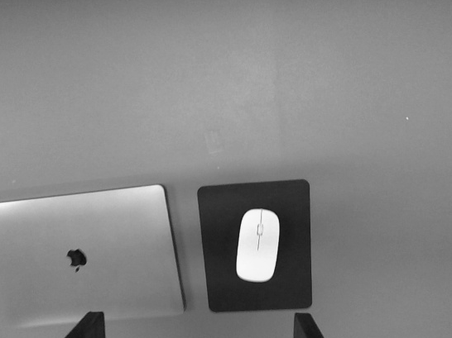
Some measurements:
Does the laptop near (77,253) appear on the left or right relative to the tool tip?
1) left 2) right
1) left

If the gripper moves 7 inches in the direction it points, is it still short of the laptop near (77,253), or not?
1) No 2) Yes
2) Yes

